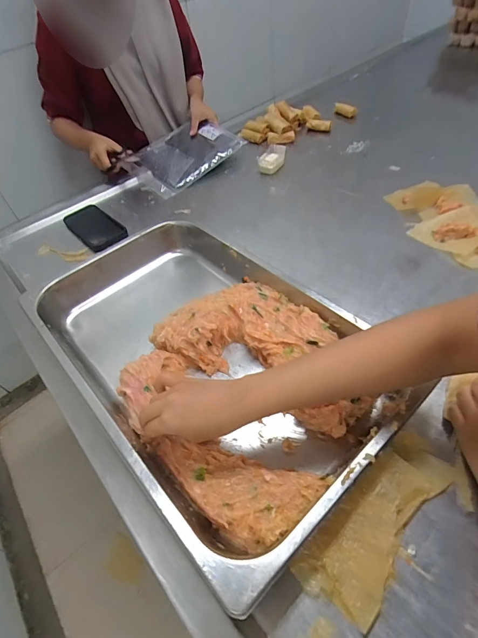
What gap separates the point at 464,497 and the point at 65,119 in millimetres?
1140

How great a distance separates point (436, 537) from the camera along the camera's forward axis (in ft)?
1.171

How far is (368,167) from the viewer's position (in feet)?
2.813

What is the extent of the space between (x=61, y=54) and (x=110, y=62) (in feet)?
0.363

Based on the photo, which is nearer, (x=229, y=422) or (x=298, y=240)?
(x=229, y=422)

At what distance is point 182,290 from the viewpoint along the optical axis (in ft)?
2.143

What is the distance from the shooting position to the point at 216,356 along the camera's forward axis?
1.684ft

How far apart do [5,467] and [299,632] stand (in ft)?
4.359

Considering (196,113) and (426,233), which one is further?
(196,113)

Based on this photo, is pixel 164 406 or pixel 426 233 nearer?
pixel 164 406

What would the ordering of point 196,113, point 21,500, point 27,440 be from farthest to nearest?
1. point 27,440
2. point 21,500
3. point 196,113

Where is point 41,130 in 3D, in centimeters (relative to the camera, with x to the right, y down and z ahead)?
(-57.6, -55.1, 103.2)

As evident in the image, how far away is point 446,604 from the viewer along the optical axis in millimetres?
323

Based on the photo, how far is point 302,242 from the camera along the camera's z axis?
26.97 inches

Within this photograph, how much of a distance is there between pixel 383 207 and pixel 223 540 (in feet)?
2.209

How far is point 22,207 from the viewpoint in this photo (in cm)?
116.1

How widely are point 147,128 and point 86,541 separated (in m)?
1.264

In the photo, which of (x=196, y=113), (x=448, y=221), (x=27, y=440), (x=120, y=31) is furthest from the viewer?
(x=27, y=440)

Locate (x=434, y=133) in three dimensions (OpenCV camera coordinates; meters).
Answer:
(0.694, -0.660, 1.253)

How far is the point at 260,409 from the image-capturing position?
356 millimetres

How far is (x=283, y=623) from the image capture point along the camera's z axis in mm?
324

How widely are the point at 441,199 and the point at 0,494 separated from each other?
1.540 meters

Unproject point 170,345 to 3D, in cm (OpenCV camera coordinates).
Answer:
(-9.9, 3.8, 50.7)
